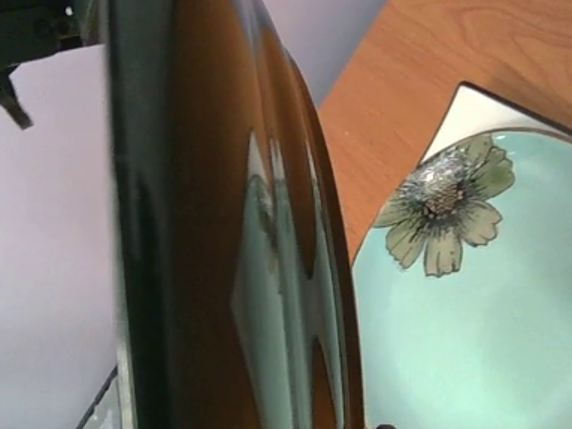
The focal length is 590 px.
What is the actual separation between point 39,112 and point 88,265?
19.2 cm

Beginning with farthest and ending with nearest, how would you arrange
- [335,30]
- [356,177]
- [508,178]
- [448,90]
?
[335,30] → [356,177] → [448,90] → [508,178]

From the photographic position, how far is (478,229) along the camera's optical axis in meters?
0.336

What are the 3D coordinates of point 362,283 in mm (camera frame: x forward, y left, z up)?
(389, -51, -46)

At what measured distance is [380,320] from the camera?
36.7 centimetres

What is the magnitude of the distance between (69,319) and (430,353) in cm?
53.5

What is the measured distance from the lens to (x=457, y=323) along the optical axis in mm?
322

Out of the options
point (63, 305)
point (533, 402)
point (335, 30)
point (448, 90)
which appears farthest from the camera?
point (63, 305)

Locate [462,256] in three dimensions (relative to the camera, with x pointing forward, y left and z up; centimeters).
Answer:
(34.0, -10.4, -2.5)

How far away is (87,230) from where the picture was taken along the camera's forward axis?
66.5cm

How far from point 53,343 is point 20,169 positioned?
0.817 feet

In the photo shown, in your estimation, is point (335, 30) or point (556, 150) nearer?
point (556, 150)

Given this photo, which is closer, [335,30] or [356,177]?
[356,177]

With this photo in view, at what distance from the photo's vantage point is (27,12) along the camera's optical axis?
251 millimetres

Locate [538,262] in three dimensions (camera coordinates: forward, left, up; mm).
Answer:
(291, -129, -24)

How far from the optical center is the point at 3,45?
24.8 cm

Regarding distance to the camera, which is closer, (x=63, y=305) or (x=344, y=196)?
(x=344, y=196)

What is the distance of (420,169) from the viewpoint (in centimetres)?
37.4

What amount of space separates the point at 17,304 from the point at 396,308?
51.1 cm

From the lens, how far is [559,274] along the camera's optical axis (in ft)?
0.900

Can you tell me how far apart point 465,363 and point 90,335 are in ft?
1.864

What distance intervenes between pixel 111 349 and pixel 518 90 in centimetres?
60.8

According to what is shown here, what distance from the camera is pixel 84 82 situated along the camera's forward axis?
576mm
